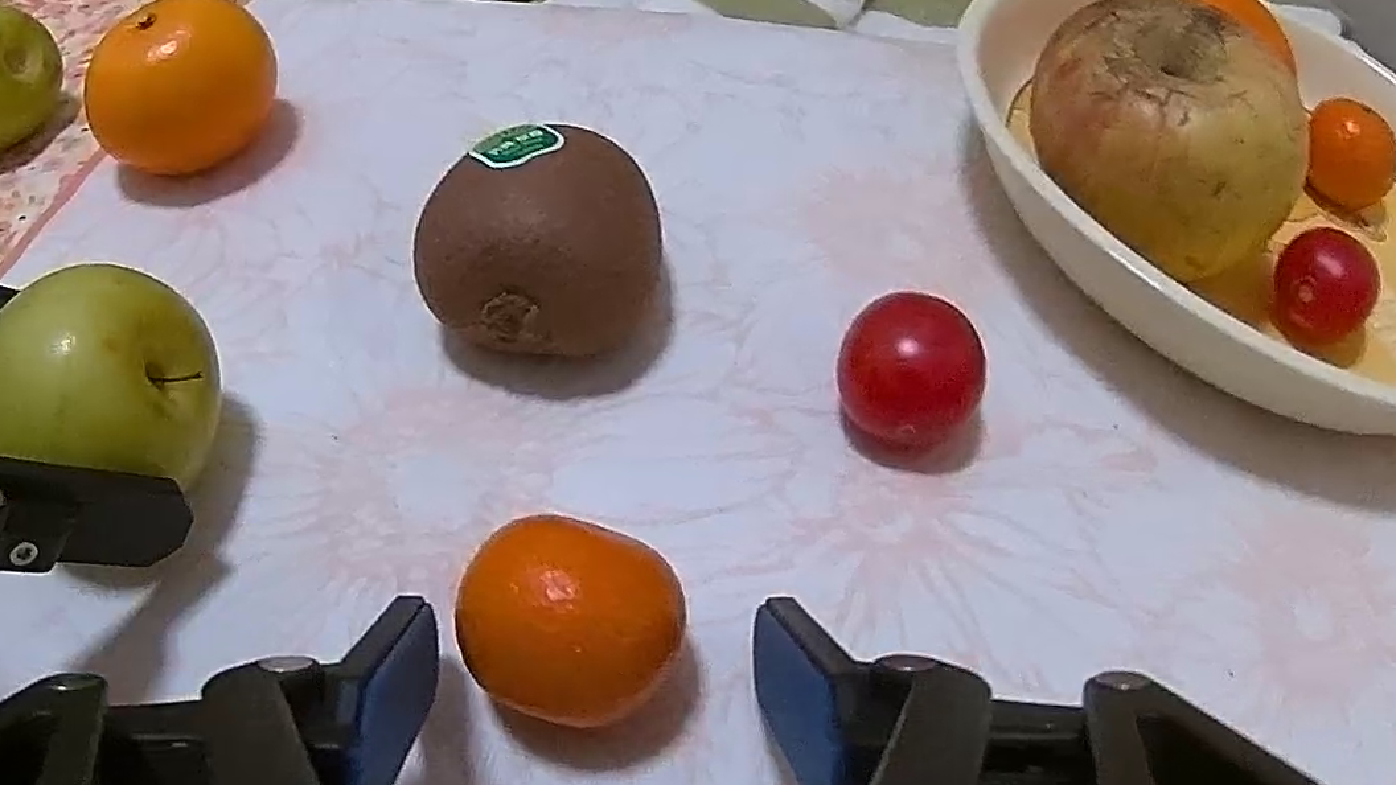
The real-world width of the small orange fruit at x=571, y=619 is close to 4cm.
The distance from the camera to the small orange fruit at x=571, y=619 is 14cm.
